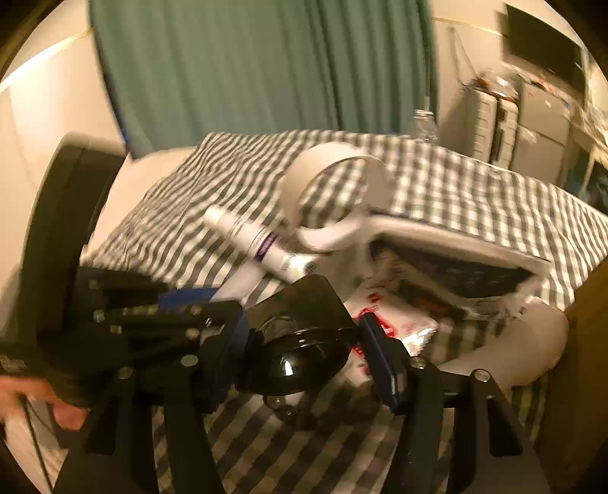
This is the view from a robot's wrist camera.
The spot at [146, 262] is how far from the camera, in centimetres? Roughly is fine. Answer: Roughly 23 centimetres.
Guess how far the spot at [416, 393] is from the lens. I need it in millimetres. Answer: The spot at [416, 393] sits about 61 millimetres away.
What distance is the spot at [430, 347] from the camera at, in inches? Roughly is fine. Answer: The depth is 5 inches.
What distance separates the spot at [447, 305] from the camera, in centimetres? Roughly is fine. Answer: Depth: 13 centimetres.
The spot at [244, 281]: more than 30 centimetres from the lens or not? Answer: no
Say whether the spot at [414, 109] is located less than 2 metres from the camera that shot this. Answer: yes
